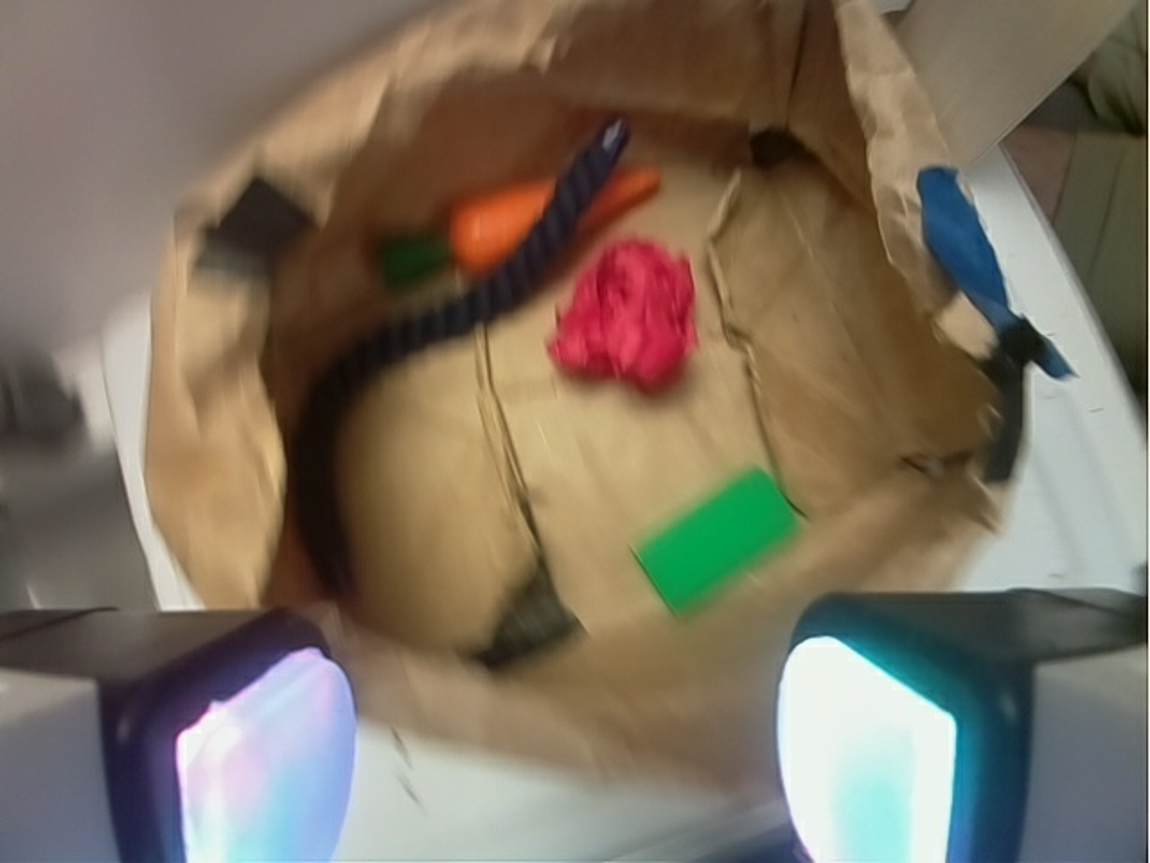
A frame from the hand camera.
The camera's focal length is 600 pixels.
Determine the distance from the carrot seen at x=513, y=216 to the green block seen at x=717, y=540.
15.6 cm
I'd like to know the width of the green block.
3.0 cm
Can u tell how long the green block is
6.2 cm
